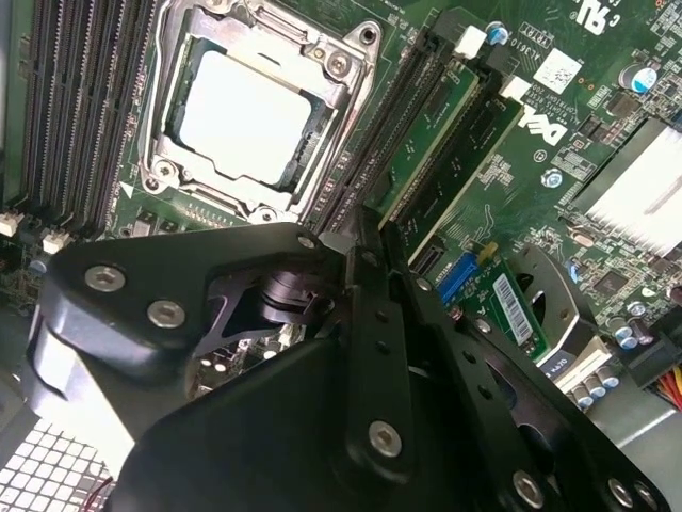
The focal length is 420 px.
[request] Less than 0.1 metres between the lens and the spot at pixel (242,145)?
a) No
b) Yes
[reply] a
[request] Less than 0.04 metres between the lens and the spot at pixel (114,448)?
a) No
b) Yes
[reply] a
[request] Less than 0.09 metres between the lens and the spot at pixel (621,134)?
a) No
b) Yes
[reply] a
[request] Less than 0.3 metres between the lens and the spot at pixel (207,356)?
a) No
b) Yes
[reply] b
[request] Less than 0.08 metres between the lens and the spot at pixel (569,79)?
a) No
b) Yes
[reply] a
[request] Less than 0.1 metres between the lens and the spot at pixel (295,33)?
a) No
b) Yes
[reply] a
